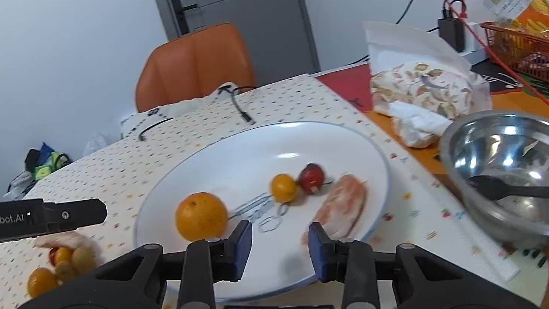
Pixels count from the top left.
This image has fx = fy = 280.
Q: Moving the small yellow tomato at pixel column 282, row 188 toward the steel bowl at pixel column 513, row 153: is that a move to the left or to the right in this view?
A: right
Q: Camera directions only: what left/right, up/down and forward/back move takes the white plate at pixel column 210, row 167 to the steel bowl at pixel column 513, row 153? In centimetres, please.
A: 27.0 centimetres to the right, 1.4 centimetres up and 11.0 centimetres back
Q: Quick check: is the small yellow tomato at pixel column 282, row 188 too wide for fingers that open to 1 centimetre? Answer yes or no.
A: yes
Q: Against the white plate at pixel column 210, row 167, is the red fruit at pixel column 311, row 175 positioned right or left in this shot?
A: right
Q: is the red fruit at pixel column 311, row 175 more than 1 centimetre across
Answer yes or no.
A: yes
